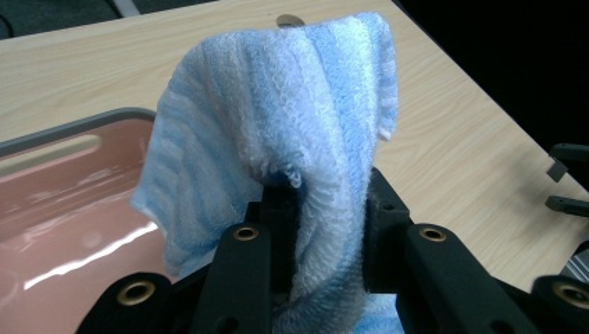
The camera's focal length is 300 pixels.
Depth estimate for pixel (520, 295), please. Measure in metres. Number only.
0.062
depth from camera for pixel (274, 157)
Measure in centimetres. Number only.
8.2
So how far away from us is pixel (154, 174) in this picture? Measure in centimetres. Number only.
12.5
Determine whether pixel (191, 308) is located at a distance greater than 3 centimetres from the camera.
yes
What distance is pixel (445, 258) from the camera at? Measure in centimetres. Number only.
6.3
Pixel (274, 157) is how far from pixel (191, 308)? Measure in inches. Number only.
1.6
